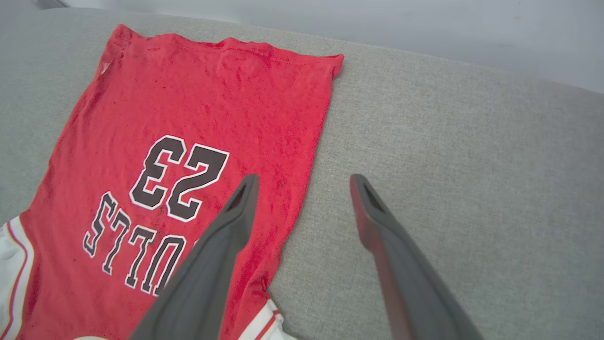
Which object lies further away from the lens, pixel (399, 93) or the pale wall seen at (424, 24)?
I think the pale wall seen at (424, 24).
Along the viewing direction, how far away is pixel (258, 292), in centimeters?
20.4cm from the camera.
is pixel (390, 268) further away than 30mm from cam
yes
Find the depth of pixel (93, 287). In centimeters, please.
Close to 23.4cm.
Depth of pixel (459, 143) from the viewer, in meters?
Approximately 0.227m.
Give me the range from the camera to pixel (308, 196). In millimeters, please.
226mm from the camera.
